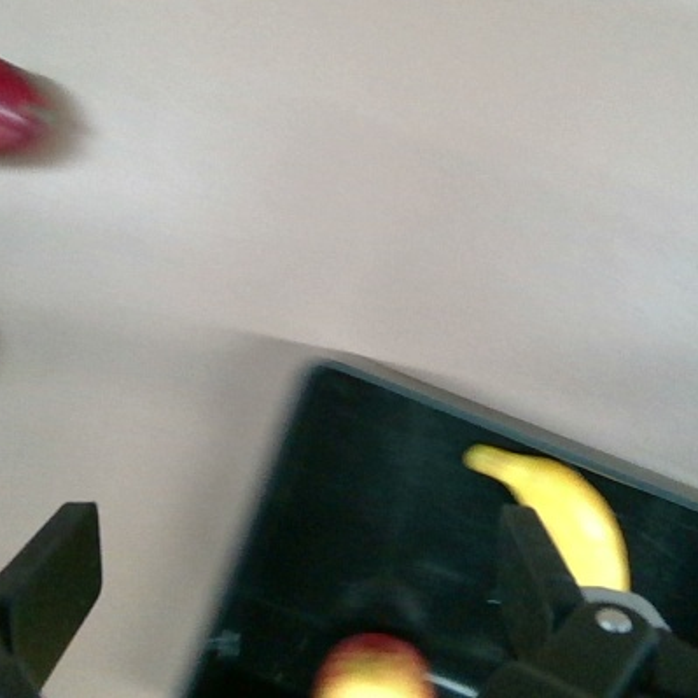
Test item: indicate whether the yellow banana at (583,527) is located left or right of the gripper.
right
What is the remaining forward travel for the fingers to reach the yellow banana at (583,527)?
around 21.5 cm
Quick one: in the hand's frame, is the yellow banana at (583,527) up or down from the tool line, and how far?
9.6 cm down
